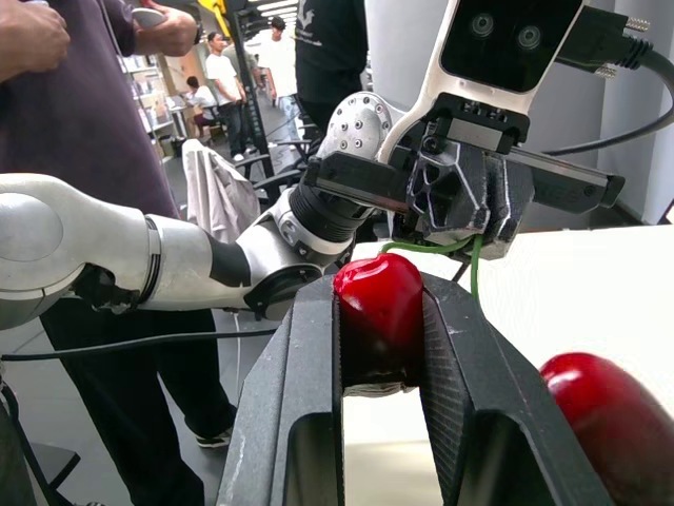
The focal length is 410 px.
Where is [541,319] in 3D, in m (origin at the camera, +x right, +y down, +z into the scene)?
(0.252, 0.079, 0.508)

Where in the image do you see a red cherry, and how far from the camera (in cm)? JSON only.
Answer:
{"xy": [377, 306], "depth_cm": 8.1}

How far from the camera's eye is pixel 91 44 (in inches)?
26.88

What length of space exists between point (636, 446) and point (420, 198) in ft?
0.319

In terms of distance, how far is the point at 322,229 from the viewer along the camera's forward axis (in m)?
0.315

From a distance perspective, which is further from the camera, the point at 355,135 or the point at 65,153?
the point at 65,153

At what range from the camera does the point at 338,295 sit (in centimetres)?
8.4

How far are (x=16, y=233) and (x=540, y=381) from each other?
252mm

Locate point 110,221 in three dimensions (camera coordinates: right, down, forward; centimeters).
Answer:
(-14.4, -2.1, 25.6)

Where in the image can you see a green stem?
(474,263)

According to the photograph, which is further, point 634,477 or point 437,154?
point 437,154

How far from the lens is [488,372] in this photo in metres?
0.062

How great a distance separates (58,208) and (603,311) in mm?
563

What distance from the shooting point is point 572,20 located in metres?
0.139

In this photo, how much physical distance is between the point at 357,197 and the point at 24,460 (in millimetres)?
242

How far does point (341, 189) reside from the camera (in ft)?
0.570

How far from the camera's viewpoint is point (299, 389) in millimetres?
61

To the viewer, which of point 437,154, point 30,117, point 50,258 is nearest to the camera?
point 437,154

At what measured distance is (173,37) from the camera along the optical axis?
2.828ft
